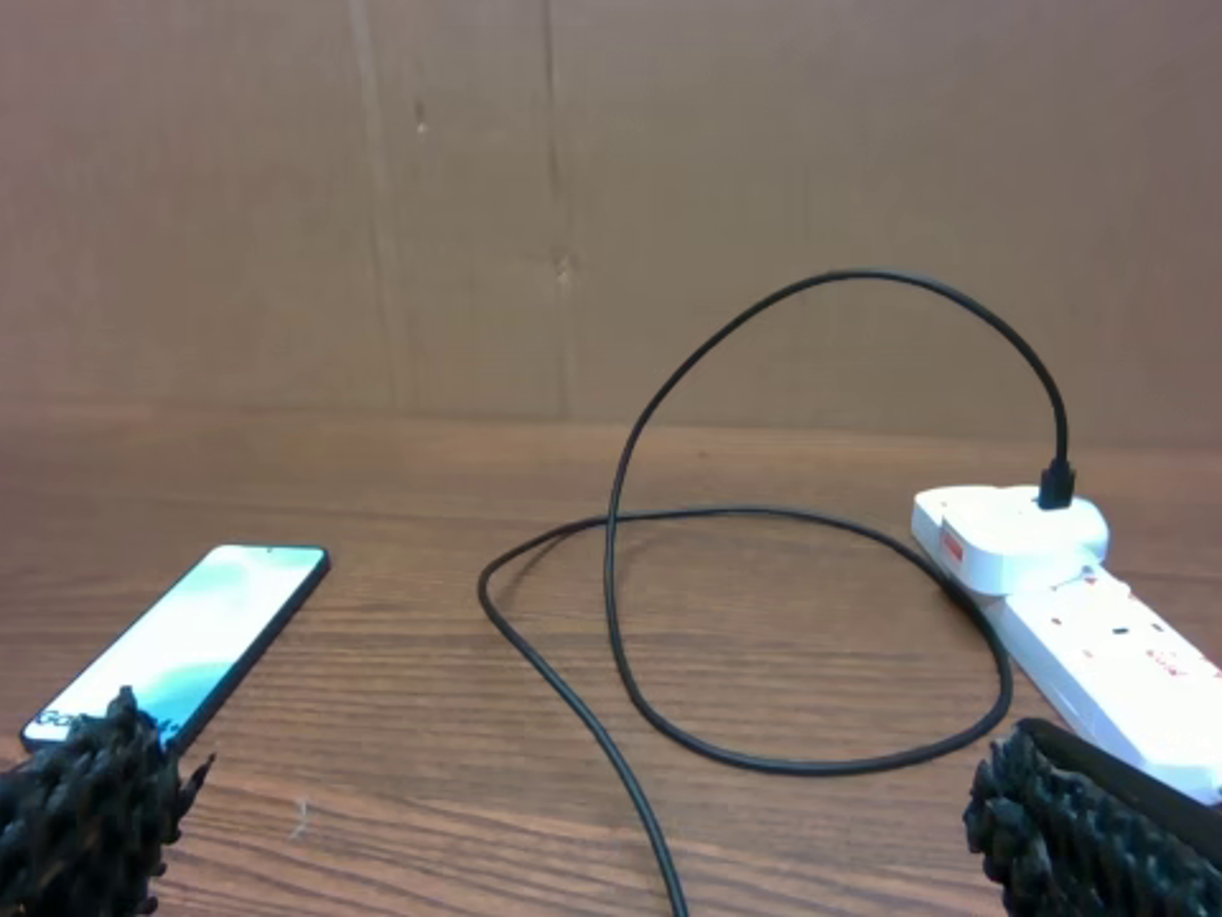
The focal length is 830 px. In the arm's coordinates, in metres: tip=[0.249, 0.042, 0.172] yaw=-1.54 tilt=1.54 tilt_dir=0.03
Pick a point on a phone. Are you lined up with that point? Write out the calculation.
Phone: pixel (187, 645)
Going straight down, the gripper lands: below the image
Offset right in the image ≈ -0.209 m
Offset up in the image ≈ 0.251 m
Image right, in the arm's axes = (cos(yaw), sin(yaw)) = (cos(-1.54), sin(-1.54)) = (0.031, -1.000)
Image up, in the arm's axes = (-sin(yaw), cos(yaw)) = (1.000, 0.031)
Move = offset right * image right + offset up * image up = -0.209 * (0.031, -1.000) + 0.251 * (1.000, 0.031) = (0.245, 0.217) m
Goal = tip + move = (0.249, 0.042) + (0.245, 0.217) = (0.494, 0.259) m
Distance to move = sqrt(0.245^2 + 0.217^2) = 0.327 m
Lined up (within 0.02 m)? 0.327 >= 0.02, so no
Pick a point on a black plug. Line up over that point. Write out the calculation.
Black plug: pixel (1057, 485)
Going straight down, the gripper lands: below the image
Offset right in the image ≈ 0.205 m
Offset up in the image ≈ 0.263 m
Image right, in the arm's axes = (cos(yaw), sin(yaw)) = (cos(-1.54), sin(-1.54)) = (0.031, -1.000)
Image up, in the arm's axes = (-sin(yaw), cos(yaw)) = (1.000, 0.031)
Move = offset right * image right + offset up * image up = 0.205 * (0.031, -1.000) + 0.263 * (1.000, 0.031) = (0.269, -0.197) m
Goal = tip + move = (0.249, 0.042) + (0.269, -0.197) = (0.518, -0.155) m
Distance to move = sqrt(0.269^2 + (-0.197)^2) = 0.333 m
Lined up before moving (within 0.02 m)? 0.333 >= 0.02, so no
